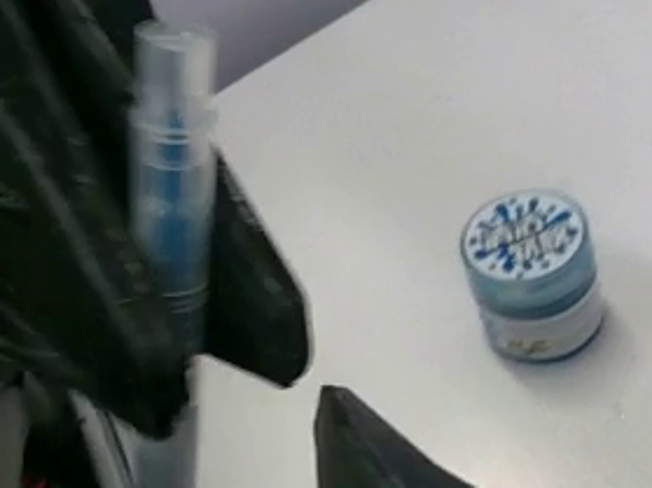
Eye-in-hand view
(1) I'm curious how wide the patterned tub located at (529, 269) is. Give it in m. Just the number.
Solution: 0.060
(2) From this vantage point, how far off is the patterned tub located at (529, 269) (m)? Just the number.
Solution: 0.449
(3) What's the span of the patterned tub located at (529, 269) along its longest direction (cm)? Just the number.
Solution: 9.0
